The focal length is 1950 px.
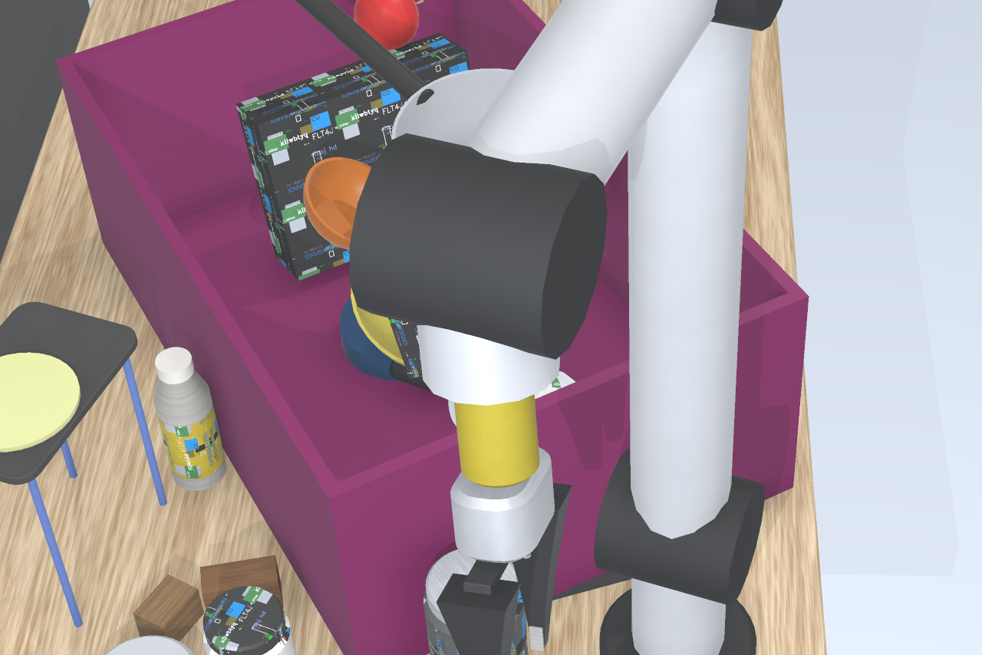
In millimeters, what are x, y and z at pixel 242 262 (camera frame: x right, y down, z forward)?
(-238, -62, 1867)

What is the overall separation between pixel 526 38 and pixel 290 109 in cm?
22.4

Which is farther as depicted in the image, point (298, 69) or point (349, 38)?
point (298, 69)

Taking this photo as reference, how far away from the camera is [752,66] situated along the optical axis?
2050 mm

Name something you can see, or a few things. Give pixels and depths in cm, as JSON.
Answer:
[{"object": "block", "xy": [169, 610], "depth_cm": 153.5}]

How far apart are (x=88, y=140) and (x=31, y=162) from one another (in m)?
0.62

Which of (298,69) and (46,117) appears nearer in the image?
(298,69)

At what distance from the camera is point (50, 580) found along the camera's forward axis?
1603 mm

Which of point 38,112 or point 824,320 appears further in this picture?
point 824,320

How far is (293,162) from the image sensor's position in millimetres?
1770

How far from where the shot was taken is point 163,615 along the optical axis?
5.024 ft

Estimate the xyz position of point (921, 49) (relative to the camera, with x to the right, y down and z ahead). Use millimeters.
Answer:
(762, -492, 3449)

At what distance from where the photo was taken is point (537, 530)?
39.66 inches

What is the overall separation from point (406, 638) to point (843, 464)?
138.2 centimetres

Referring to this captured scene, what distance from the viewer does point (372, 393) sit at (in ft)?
5.68

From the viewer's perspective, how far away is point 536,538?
1007 mm

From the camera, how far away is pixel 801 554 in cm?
158.1

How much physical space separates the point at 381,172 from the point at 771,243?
97.8cm
